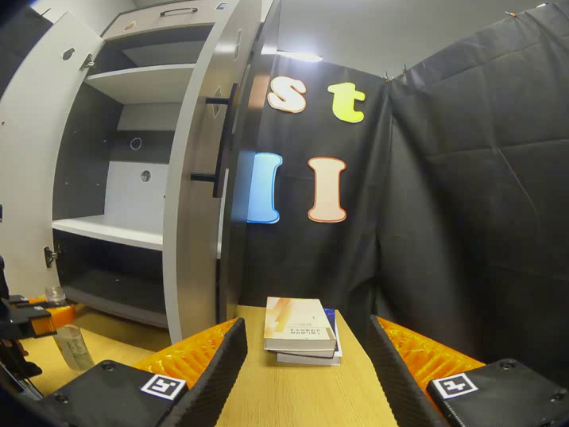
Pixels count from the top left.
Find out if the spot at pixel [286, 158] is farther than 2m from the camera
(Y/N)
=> N
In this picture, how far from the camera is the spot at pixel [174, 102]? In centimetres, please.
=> 76.5cm
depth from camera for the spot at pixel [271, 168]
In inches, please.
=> 37.4in
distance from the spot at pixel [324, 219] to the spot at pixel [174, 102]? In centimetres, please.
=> 80.5cm
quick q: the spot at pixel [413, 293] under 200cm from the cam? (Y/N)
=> Y
